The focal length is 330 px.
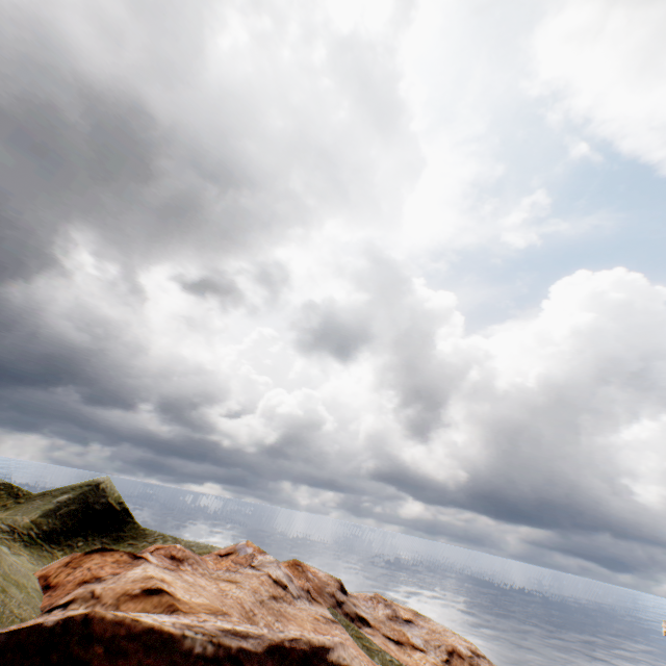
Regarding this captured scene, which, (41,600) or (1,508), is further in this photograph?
(1,508)

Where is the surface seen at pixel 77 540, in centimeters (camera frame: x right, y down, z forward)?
(-1803, 1465, 2350)

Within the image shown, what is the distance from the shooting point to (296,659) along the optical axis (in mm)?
9984

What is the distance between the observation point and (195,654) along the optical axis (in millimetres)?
9578

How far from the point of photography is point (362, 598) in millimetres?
29281

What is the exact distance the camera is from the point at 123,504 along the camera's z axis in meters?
27.9

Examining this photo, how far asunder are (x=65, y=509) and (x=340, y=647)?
25109 millimetres

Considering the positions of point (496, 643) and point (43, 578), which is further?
point (496, 643)

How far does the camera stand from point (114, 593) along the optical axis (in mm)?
11289

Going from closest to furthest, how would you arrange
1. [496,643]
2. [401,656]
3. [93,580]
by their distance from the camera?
[93,580] → [401,656] → [496,643]

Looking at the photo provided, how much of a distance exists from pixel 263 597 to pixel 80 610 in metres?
9.59

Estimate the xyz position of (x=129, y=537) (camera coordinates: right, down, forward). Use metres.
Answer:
(-15.75, 15.83, 25.78)

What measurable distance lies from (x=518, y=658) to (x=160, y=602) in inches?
3487

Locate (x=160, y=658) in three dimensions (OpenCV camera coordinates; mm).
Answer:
(-4772, 9010, 9227)

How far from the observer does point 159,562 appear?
50.5 ft

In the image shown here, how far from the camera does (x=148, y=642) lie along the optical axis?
940 cm

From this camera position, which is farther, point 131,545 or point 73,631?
point 131,545

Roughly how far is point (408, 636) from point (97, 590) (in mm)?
27132

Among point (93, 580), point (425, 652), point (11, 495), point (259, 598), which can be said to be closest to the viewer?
point (93, 580)

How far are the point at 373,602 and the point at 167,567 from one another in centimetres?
2237

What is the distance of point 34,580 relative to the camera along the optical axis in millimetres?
13031

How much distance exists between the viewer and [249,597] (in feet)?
53.1

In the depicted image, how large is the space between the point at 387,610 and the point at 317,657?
24662 millimetres
